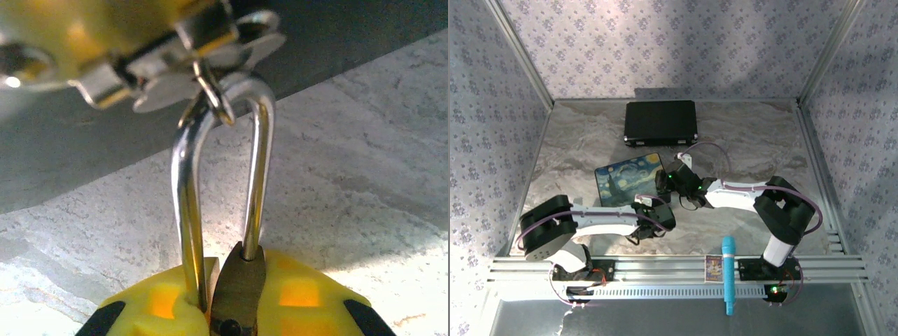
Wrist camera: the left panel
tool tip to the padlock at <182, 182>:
0.055 metres
